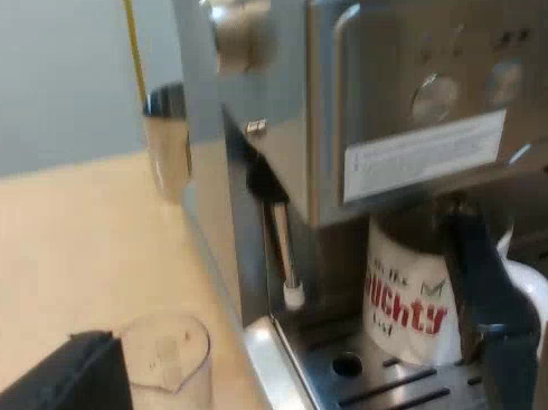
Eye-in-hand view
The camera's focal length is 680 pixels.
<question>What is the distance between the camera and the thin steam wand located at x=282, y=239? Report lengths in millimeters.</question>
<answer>391</answer>
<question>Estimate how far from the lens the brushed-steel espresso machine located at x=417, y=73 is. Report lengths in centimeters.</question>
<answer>23.4</answer>
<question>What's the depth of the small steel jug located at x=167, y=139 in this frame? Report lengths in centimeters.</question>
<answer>59.0</answer>
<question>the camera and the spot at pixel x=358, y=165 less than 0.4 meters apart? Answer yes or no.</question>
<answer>yes</answer>
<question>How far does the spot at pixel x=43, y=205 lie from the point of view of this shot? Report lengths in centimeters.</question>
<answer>64.1</answer>
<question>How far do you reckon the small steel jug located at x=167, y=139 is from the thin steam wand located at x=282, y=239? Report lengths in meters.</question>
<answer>0.233</answer>
